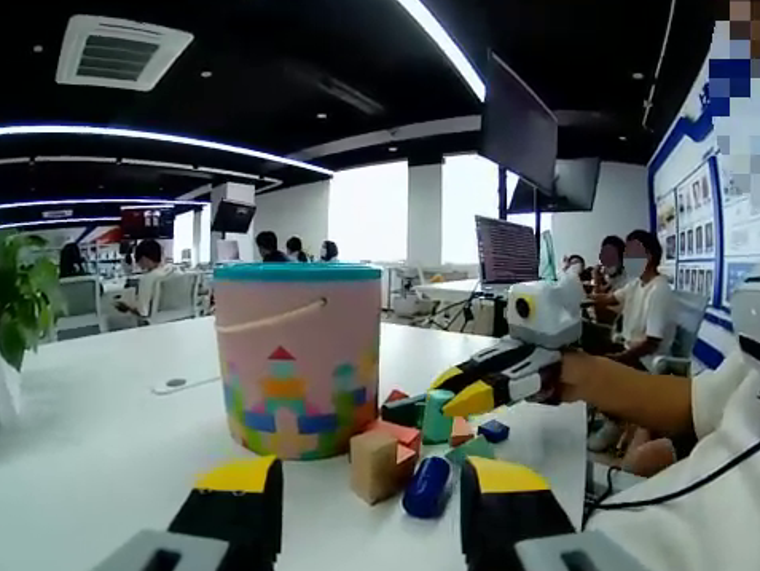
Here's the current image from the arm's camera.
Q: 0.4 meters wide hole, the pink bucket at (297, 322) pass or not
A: yes
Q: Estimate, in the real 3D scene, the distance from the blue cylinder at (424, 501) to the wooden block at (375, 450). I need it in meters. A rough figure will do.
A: about 0.06 meters
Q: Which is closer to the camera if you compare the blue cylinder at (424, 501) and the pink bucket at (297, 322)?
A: the blue cylinder
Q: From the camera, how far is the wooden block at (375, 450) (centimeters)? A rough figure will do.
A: about 26 centimeters
